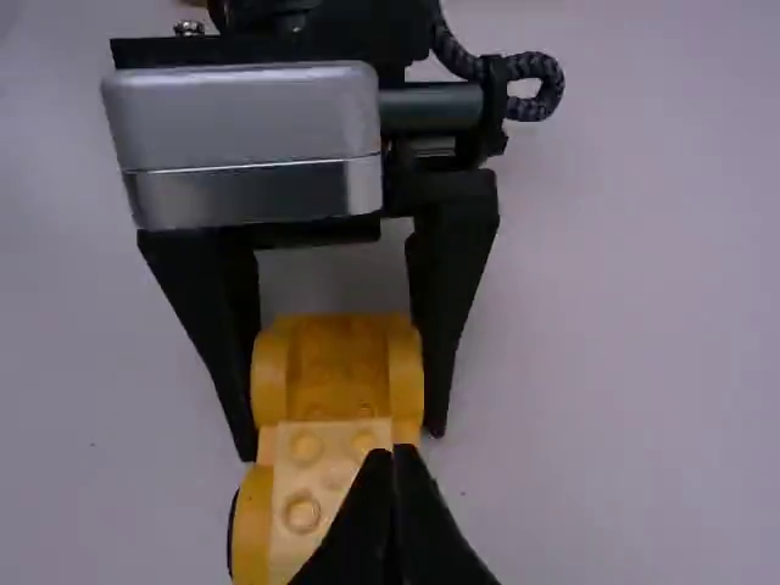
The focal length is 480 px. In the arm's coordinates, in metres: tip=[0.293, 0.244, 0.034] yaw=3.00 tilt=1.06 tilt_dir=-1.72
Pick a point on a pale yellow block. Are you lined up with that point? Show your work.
Pale yellow block: pixel (306, 489)
Going straight down, the gripper lands at: (392, 534)
Offset right in the picture ≈ -0.024 m
Offset up in the picture ≈ 0.007 m
Picture right, in the arm's axes = (cos(yaw), sin(yaw)) = (cos(3.00), sin(3.00)) = (-0.990, 0.141)
Picture up, in the arm's axes = (-sin(yaw), cos(yaw)) = (-0.141, -0.990)
Move = offset right · picture right + offset up · picture up = -0.024 · (-0.990, 0.141) + 0.007 · (-0.141, -0.990) = (0.023, -0.010) m
Target = tip + move = (0.293, 0.244) + (0.023, -0.010) = (0.316, 0.234) m
Distance to move = √(0.023² + (-0.010)²) = 0.025 m
Lined up (within 0.02 m)? 0.025 ≥ 0.02, so no
